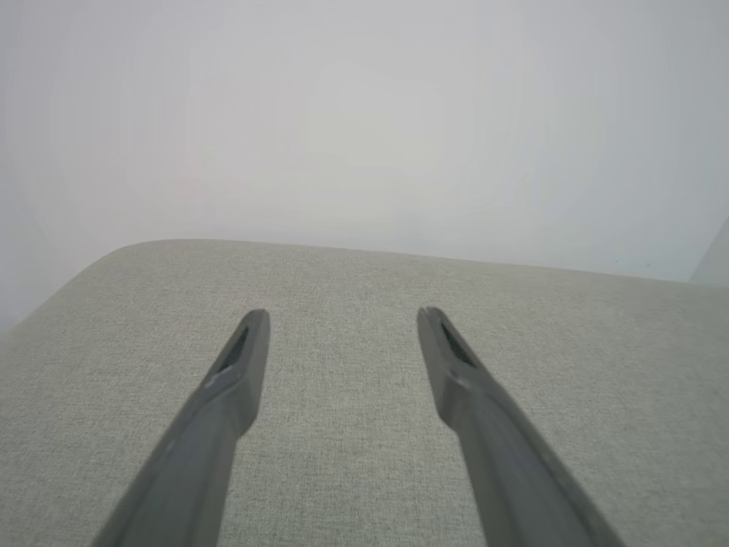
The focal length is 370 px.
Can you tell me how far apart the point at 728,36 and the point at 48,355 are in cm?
92.8

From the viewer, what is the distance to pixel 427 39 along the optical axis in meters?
0.52

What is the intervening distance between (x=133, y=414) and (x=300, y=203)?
448 millimetres

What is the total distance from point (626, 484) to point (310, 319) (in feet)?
0.84

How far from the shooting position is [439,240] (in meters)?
0.69

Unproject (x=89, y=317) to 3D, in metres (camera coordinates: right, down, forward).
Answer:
(-0.263, 0.042, 0.337)

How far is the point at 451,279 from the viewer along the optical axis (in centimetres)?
43.6

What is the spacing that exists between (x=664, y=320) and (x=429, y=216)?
14.30 inches

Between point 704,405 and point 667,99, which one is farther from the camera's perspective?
point 667,99

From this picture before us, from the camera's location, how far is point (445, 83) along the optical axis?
0.55 m

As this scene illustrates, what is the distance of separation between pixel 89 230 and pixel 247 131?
0.35 metres

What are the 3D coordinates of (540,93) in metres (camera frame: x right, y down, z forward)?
(0.267, -0.275, 0.564)

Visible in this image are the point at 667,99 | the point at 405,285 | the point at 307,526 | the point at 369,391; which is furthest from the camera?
the point at 667,99

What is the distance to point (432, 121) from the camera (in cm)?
57.9

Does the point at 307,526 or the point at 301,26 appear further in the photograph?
the point at 301,26

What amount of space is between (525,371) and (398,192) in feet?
1.31

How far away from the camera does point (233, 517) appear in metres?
0.20

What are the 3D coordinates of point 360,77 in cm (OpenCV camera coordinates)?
(-0.7, -29.0, 53.8)

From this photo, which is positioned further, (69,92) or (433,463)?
(69,92)

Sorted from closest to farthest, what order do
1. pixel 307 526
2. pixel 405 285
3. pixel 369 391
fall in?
pixel 307 526, pixel 369 391, pixel 405 285

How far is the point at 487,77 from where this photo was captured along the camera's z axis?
0.55m

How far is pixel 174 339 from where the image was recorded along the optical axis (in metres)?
0.31

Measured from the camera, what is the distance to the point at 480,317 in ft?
1.21
